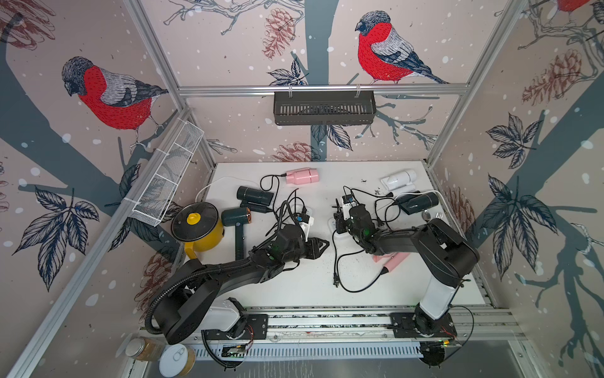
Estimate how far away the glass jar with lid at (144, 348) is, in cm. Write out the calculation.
Endpoints: (125, 346), (163, 351)
Physical size ~ 10.4 cm
Size in pixels = sqrt((163 - 125)**2 + (351 - 346)**2) = 38 px
Focal length ~ 230 px
Depth = focal length * physical size / size in pixels = 230 * 10.4 / 38 = 62.9 cm
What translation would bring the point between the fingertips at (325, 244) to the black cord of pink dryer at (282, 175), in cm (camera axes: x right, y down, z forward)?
-19.1, -25.9, 32.5
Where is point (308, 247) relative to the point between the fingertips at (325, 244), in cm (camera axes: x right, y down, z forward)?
-6.2, -1.2, -8.4
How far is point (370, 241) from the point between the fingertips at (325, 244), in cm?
18.2
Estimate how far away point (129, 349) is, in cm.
62.1
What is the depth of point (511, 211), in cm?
73.5
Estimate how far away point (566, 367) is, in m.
0.617
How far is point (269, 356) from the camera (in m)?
0.705
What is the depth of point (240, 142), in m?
1.170
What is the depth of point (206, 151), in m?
1.211
